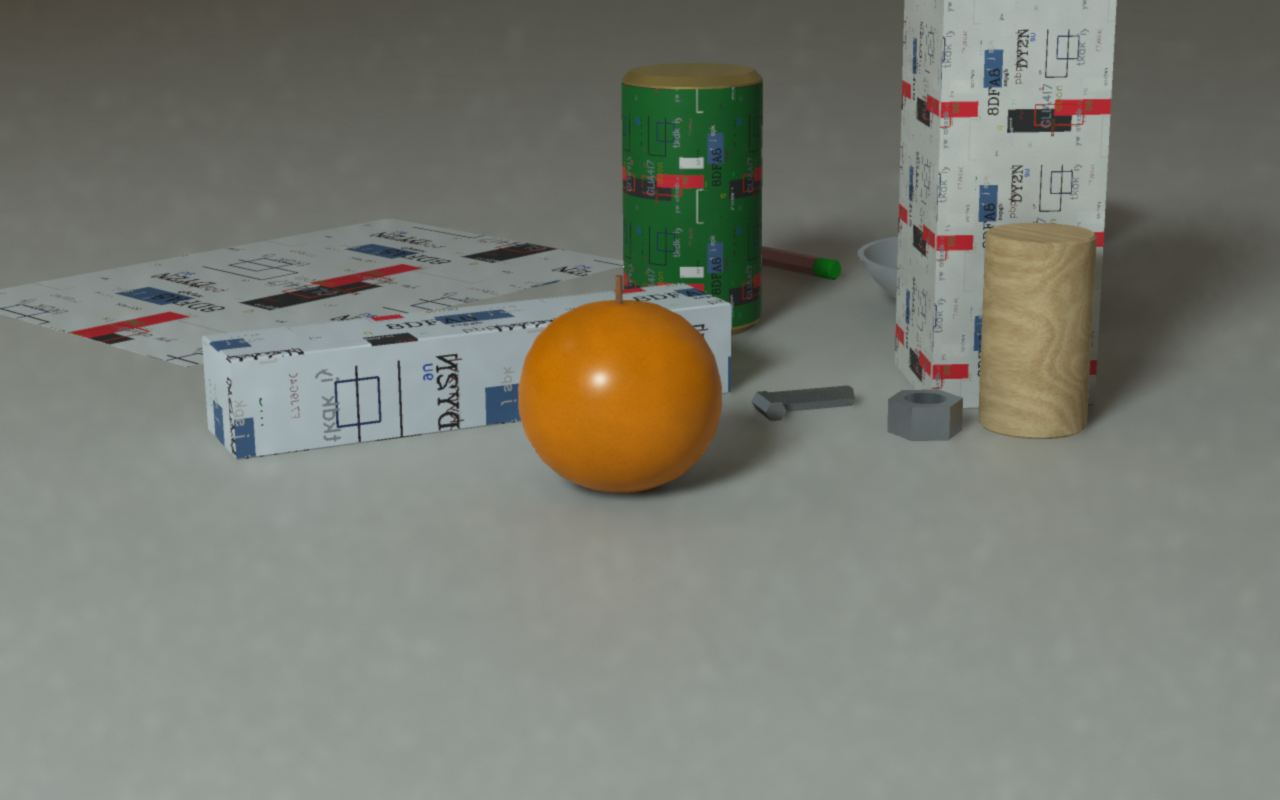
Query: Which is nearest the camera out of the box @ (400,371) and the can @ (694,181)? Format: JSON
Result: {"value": "box"}
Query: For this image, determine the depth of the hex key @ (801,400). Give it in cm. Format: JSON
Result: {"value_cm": 82.9}
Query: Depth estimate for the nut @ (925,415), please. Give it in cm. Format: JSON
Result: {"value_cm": 78.6}
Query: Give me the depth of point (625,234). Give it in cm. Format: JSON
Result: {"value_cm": 95.7}
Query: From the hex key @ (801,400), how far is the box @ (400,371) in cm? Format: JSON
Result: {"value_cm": 16.4}
